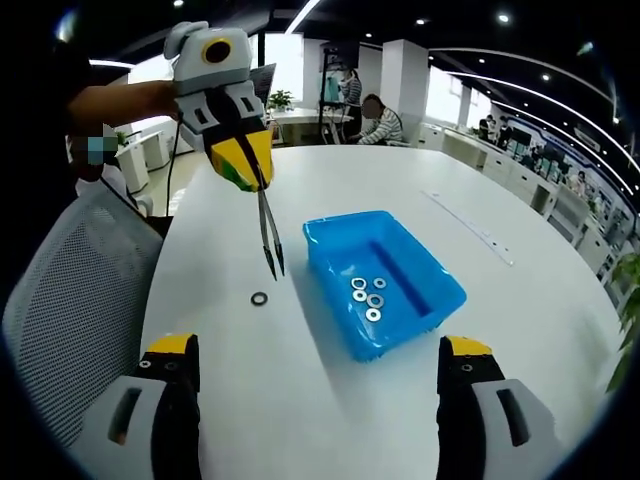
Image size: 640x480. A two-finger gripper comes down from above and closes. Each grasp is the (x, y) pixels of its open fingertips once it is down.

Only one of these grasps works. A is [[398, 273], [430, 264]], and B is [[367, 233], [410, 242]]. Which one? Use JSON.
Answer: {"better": "A", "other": "off_balance"}

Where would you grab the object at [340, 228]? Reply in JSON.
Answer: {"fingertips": [[403, 318], [425, 357]]}

